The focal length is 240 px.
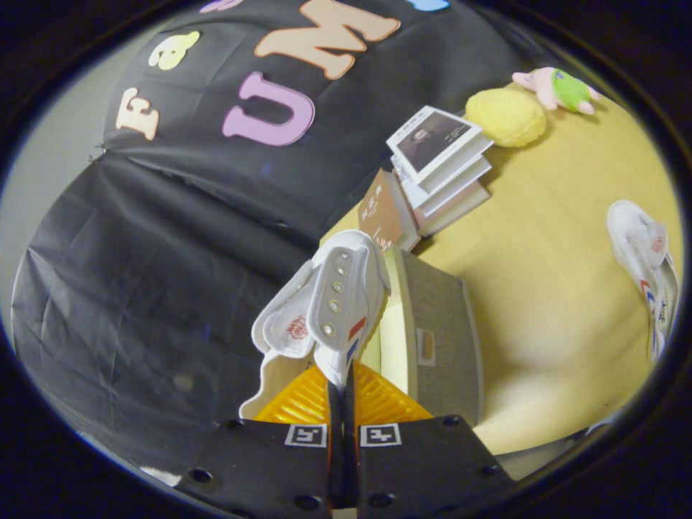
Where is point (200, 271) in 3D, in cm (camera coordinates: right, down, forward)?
(-54.9, 4.6, 77.6)

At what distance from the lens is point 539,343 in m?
0.204

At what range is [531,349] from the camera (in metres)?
0.209

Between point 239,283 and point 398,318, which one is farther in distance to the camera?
point 239,283

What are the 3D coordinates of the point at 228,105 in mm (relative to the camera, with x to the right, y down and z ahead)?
(-420, -648, 598)

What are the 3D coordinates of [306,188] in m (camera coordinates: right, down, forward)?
(-0.165, -0.347, 0.954)

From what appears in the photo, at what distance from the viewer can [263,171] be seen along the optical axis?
87.6cm

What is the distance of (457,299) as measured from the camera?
11.62 inches

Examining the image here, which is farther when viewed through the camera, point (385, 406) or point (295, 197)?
point (295, 197)

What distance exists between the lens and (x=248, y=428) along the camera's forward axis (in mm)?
57

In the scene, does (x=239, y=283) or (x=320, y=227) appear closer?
(x=239, y=283)

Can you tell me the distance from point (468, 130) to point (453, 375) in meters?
0.416

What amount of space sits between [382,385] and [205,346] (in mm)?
795

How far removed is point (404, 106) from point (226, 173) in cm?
76.9

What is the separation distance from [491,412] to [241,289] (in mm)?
887

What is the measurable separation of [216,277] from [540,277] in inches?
37.23

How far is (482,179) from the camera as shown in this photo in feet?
1.280

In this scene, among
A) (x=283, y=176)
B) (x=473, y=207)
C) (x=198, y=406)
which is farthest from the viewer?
(x=283, y=176)

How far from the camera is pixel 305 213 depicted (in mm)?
1064

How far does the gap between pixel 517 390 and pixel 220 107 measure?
1152mm

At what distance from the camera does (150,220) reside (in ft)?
2.296

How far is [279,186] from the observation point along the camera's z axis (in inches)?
37.13

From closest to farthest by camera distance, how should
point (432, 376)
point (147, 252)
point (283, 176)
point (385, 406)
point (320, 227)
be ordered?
1. point (385, 406)
2. point (432, 376)
3. point (147, 252)
4. point (283, 176)
5. point (320, 227)
